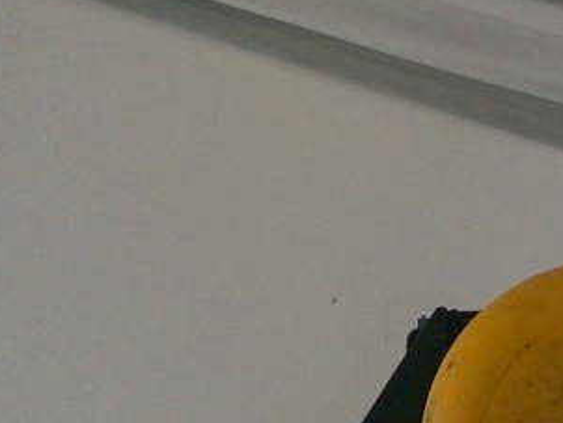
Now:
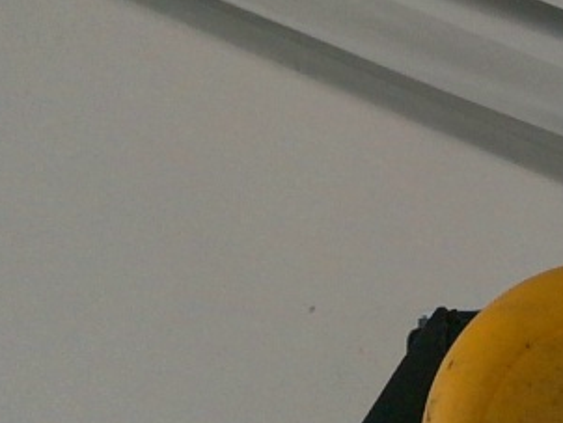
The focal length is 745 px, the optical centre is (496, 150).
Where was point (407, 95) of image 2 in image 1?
[411, 79]
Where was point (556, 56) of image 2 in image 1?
[555, 24]
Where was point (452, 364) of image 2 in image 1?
on the gripper
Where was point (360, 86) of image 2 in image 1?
[363, 74]
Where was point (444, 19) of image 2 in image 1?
out of view
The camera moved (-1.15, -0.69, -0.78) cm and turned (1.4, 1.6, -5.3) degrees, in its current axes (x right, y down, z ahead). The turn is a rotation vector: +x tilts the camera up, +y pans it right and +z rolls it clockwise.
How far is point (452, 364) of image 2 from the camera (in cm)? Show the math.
Same point in image 1: it moves with the camera, so can't triangulate
Estimated depth ≈ 7.4 cm
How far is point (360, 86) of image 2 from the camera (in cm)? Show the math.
Same point in image 1: (363, 74)
Lens distortion: small
With the camera's turn undone = (363, 74) rotated by (-1.4, -1.6, 5.3) degrees = (349, 79)
Shift in x = 349 - 360 = -11 px
Pixels from centre = 349 - 496 = -147 px
Depth = (focal length * move right - pixels from centre * move ahead) / shift = (745 * (-1.15) - (-147) * (-0.78)) / (-11) = (-856.75 - 114.66) / (-11) = -971.41 / (-11) = 88.3 cm
